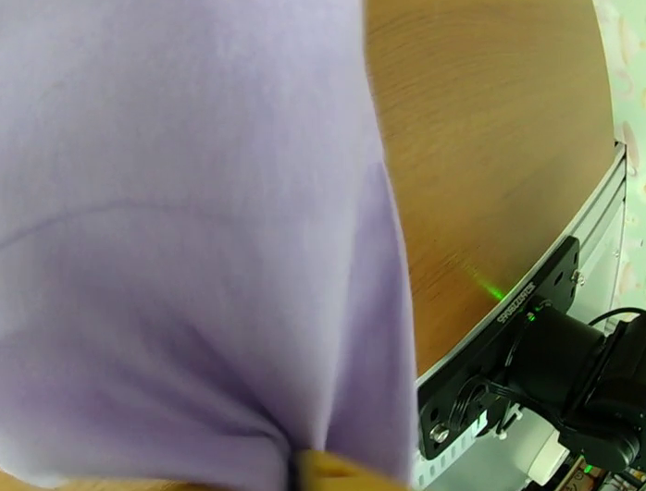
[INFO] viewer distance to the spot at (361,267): 5 inches
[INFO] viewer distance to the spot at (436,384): 8 inches
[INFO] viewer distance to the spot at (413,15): 5 inches
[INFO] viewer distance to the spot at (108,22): 3 inches
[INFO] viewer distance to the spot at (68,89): 3 inches
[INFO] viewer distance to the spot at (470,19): 6 inches
